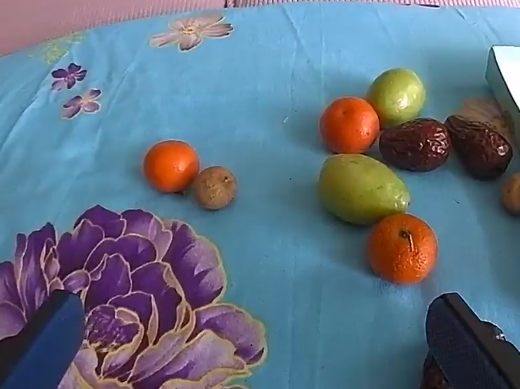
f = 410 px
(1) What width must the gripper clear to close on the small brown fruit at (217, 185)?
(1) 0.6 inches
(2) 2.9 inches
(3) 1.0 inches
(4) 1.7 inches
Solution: 3
